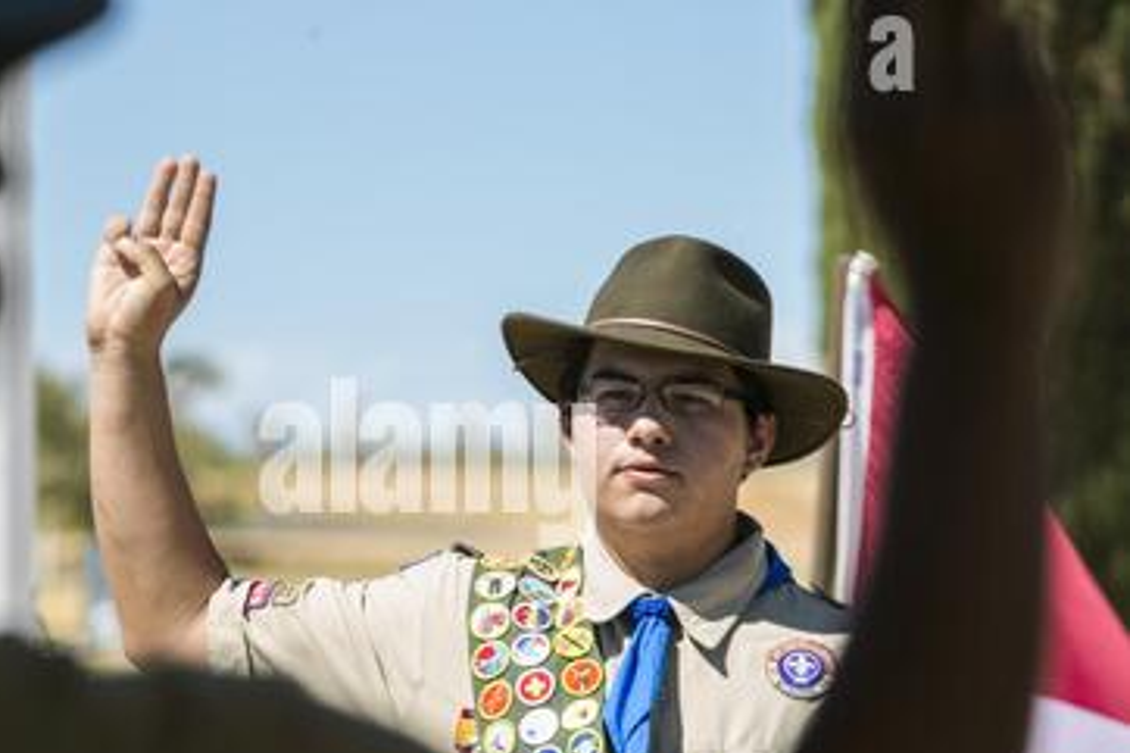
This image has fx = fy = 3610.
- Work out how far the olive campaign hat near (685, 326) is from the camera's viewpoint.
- roughly 3.47 m
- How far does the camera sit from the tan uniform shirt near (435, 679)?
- roughly 3.34 m
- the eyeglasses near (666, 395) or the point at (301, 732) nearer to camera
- the point at (301, 732)
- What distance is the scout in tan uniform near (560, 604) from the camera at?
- roughly 3.40 m
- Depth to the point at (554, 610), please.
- roughly 3.39 m
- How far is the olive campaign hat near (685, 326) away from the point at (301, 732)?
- roughly 1.63 m
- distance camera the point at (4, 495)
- roughly 4.31 m
